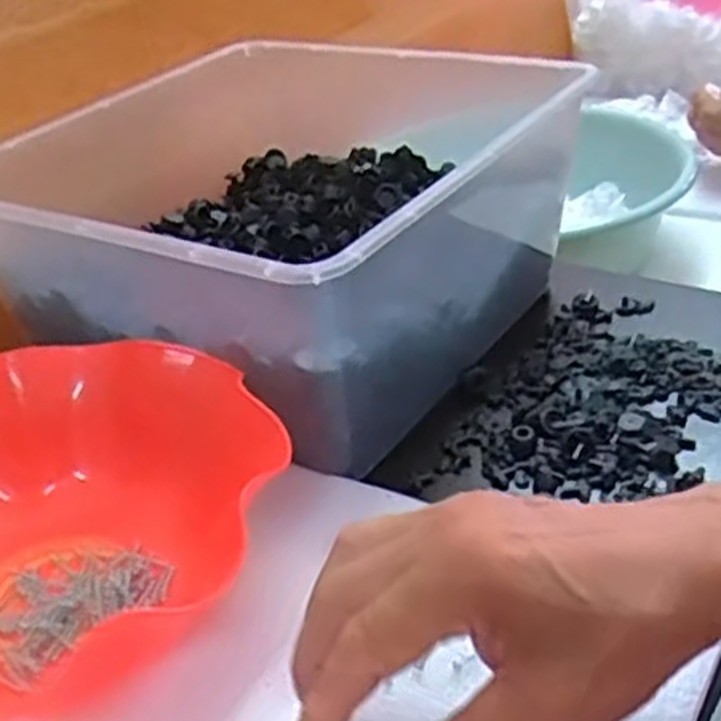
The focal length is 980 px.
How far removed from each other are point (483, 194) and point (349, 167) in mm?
102

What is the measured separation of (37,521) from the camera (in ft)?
1.613

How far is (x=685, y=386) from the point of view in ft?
1.785

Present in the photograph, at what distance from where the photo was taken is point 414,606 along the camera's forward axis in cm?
29.3

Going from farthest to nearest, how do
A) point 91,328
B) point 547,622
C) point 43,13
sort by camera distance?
1. point 43,13
2. point 91,328
3. point 547,622

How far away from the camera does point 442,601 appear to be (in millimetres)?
290

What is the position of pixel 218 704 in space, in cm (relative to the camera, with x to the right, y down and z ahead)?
(-5.6, 13.5, 38.8)

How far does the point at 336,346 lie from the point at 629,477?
16.3cm

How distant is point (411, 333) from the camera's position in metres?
0.506

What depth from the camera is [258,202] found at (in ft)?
2.367

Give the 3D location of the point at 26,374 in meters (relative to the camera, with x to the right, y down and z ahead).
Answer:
(-0.172, 0.007, 0.512)

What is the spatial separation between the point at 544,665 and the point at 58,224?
32.3 cm

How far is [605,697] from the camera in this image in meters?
0.290

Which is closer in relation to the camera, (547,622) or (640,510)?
(547,622)

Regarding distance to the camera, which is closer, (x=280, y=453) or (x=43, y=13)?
(x=280, y=453)

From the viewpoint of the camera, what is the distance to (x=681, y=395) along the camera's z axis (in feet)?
1.763

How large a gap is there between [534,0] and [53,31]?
0.719 m

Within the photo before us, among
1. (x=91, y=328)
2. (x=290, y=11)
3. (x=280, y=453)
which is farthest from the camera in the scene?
(x=290, y=11)

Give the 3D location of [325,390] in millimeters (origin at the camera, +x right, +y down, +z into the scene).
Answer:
(-17, 15, 477)

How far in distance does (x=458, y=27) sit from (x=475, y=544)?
0.980 metres

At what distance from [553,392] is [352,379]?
0.136 meters

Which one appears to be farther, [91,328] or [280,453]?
[91,328]

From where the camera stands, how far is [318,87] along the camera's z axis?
2.397ft
